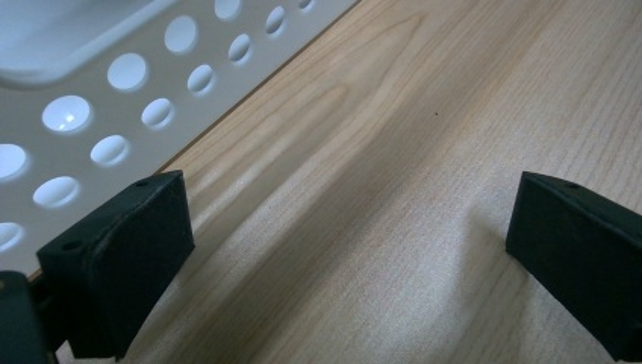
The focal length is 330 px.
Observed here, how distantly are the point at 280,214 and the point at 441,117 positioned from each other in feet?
0.215

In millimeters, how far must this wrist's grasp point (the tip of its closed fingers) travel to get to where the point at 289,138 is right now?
30

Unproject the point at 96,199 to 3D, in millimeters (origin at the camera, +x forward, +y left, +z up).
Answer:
(89, 61, -5)

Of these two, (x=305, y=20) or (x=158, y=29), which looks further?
(x=305, y=20)

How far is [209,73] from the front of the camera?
10.4 cm

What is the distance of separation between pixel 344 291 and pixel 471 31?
0.375 feet

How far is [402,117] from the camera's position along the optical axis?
11.6 centimetres

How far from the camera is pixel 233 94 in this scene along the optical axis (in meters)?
0.116

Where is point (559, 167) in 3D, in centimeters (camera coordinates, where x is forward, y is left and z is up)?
(10.7, -7.9, 0.5)

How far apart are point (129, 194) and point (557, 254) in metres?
0.094

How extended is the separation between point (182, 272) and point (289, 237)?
3.3 centimetres

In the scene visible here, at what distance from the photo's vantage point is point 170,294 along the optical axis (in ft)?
0.306

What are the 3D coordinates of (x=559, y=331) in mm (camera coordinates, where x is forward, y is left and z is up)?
(86, -64, -40)

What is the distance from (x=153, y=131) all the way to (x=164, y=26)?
0.031 meters

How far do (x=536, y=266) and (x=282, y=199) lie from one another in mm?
70

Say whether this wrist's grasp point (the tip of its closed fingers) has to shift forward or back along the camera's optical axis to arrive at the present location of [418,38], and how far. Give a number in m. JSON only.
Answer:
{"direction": "forward", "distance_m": 0.018}

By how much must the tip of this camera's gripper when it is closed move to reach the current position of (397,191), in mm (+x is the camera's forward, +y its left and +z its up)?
(-8, -14, 3)

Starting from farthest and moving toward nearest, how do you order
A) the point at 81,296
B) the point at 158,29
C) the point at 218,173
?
the point at 218,173 > the point at 158,29 > the point at 81,296

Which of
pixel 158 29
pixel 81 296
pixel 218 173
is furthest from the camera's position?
pixel 218 173

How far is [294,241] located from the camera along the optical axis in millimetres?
99

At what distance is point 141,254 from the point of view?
65 millimetres

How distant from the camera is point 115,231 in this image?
58 mm

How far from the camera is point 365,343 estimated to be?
8.7cm

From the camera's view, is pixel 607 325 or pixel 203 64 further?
pixel 203 64

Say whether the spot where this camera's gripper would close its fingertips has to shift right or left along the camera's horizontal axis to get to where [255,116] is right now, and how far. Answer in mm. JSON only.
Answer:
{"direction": "left", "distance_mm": 34}

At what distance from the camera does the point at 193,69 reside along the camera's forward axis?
0.098m
